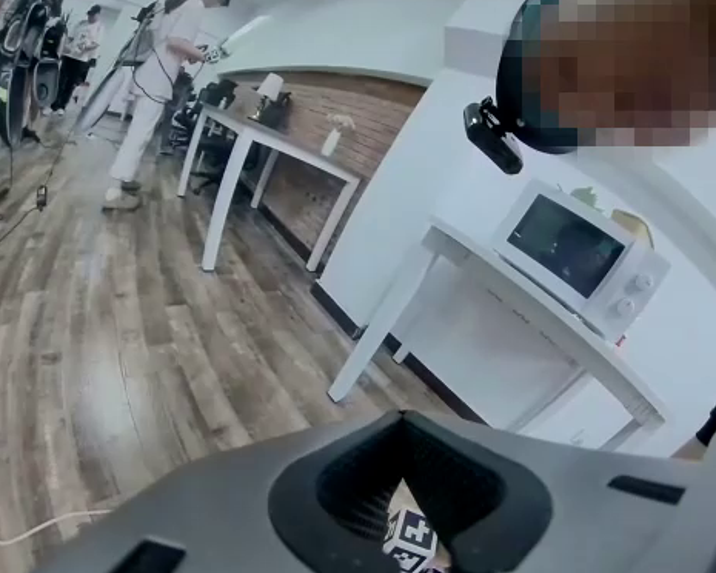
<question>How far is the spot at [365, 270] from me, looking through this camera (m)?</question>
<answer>1.20 meters</answer>
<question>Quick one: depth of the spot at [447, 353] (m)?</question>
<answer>1.10 meters</answer>
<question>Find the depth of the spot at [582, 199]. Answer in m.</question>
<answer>0.50 meters</answer>
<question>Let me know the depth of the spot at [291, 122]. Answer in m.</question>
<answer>1.98 meters</answer>
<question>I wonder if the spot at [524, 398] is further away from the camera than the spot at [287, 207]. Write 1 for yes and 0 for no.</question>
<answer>0</answer>
